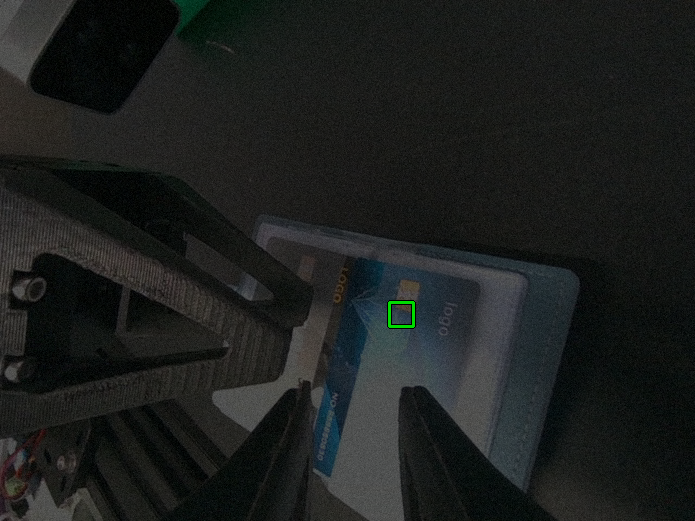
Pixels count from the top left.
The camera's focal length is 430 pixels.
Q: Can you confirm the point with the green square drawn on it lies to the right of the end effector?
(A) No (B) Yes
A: (B)
